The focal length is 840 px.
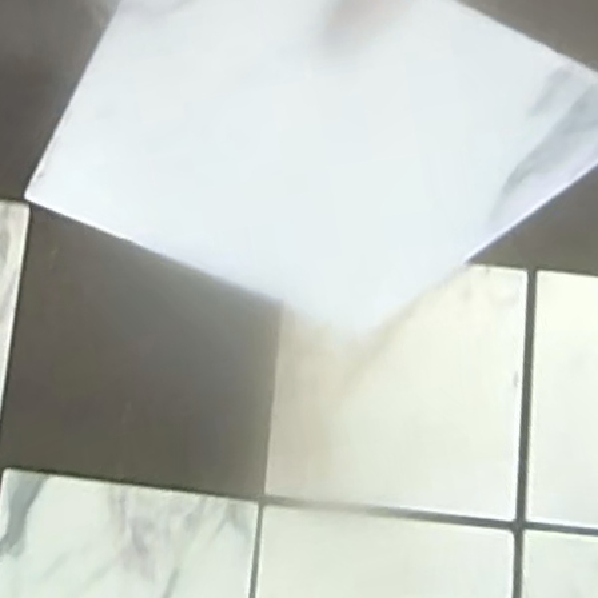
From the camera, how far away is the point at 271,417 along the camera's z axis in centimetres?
103.7

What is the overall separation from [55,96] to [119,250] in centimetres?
20.8

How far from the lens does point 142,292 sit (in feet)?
3.432

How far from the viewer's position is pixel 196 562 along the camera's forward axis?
100.9 centimetres

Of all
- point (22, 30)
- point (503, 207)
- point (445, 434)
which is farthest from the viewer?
point (445, 434)

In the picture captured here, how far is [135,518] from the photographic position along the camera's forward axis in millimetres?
1000

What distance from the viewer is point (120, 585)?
38.82 inches

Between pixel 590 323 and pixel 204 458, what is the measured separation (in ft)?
1.638

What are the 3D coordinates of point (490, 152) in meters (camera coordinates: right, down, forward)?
(0.120, -0.094, 0.551)

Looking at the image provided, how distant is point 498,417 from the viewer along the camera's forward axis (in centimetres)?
108.5

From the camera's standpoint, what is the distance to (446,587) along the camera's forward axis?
41.74 inches

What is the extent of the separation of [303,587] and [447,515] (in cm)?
19.1

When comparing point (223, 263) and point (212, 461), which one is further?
point (212, 461)

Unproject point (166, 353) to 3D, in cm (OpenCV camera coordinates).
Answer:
(-16.4, 6.6, 104.3)

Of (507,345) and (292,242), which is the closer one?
(292,242)

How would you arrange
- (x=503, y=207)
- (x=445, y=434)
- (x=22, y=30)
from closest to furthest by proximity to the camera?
(x=503, y=207) < (x=22, y=30) < (x=445, y=434)

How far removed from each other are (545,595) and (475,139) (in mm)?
709

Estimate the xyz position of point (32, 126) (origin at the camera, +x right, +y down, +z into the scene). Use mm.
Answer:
(-325, -210, 987)

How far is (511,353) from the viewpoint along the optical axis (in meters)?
1.094

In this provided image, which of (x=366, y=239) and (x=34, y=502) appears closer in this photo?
(x=366, y=239)

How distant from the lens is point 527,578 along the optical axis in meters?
1.074

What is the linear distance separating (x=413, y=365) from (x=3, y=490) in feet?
1.673

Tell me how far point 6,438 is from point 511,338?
0.622m
